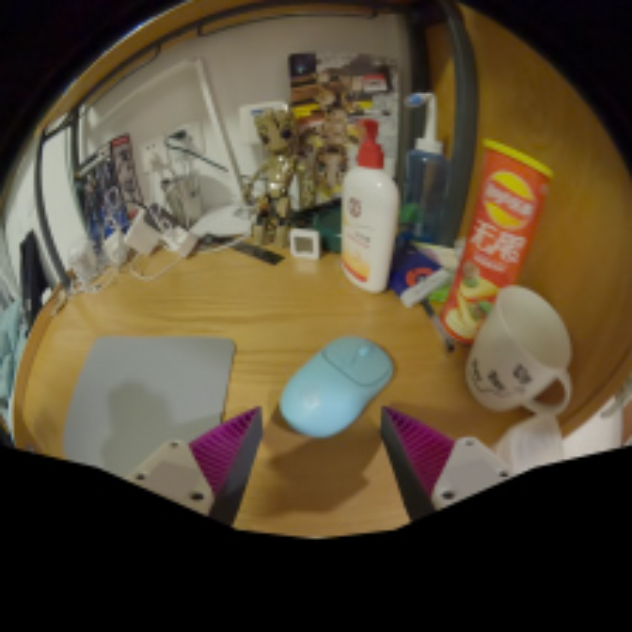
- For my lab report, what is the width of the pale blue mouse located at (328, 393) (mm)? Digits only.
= 59
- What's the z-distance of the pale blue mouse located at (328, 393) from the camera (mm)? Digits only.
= 185
